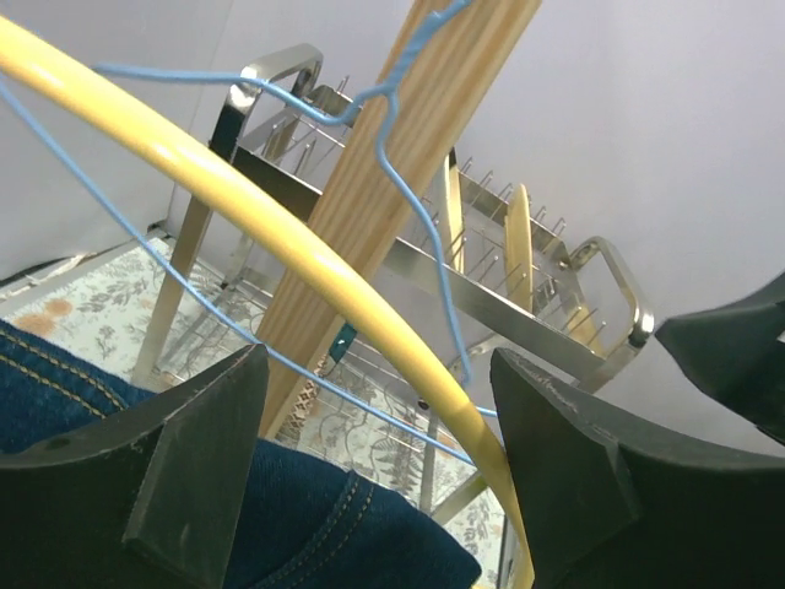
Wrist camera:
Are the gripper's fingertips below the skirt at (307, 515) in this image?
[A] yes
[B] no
[B] no

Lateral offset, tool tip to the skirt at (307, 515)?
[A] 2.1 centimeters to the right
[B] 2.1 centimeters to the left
[B] 2.1 centimeters to the left

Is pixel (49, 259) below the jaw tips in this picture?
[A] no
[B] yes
[A] no

